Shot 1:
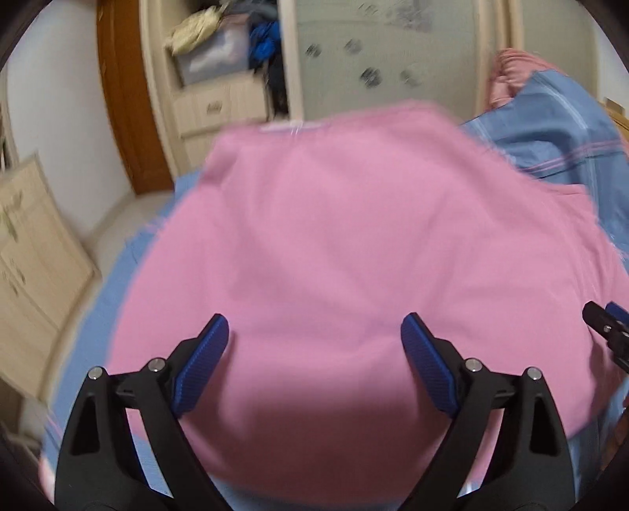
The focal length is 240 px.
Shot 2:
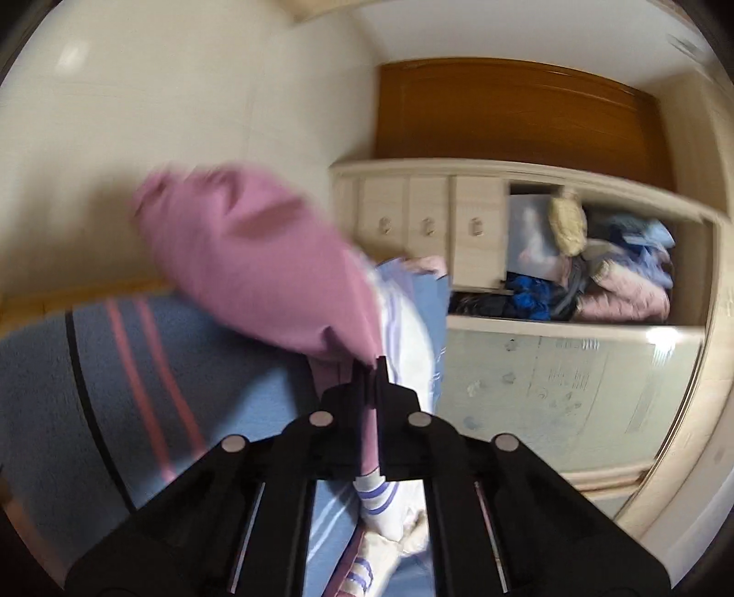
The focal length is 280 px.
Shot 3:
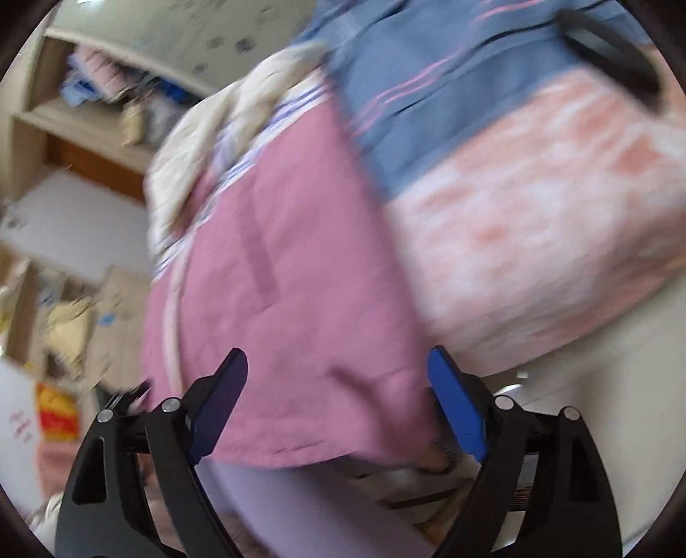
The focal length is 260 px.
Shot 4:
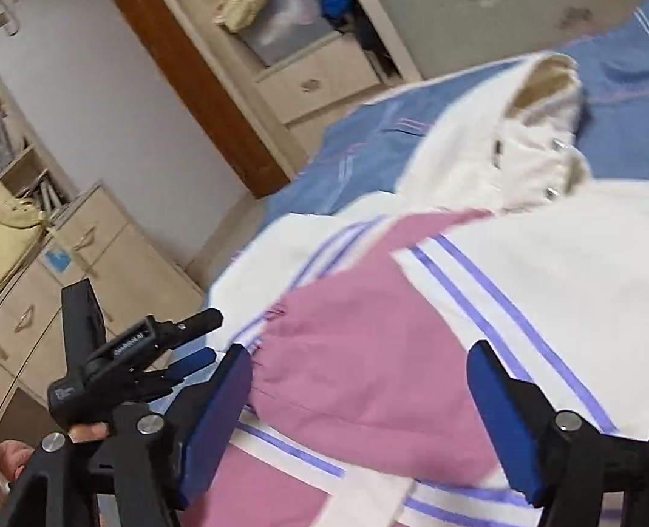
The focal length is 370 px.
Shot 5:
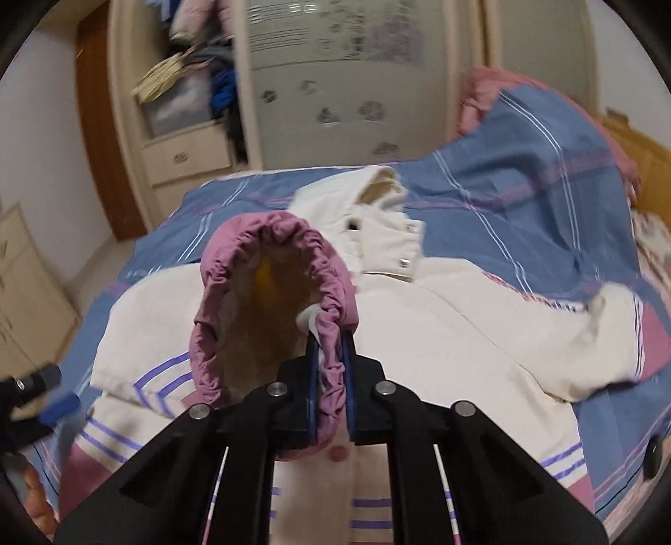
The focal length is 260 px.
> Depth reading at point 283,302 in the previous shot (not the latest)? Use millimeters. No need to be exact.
Approx. 329mm
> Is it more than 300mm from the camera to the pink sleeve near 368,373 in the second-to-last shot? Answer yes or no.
No
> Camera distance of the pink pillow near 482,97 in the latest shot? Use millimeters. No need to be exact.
Approx. 580mm
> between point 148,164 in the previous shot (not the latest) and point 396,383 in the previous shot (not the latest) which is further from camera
Point 148,164 in the previous shot (not the latest)
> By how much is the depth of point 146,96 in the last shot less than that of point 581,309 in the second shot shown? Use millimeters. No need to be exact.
272mm
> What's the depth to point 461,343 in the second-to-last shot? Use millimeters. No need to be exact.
Approx. 214mm
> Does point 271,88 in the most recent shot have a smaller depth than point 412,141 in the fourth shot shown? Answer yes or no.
No
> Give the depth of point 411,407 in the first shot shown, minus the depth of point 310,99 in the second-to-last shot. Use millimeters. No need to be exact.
-1146mm
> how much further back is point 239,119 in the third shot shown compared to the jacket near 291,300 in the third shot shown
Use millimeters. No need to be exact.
Approx. 93mm
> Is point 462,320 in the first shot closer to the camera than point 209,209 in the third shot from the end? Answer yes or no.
Yes
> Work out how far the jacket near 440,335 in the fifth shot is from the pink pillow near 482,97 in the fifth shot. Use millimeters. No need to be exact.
Approx. 806mm
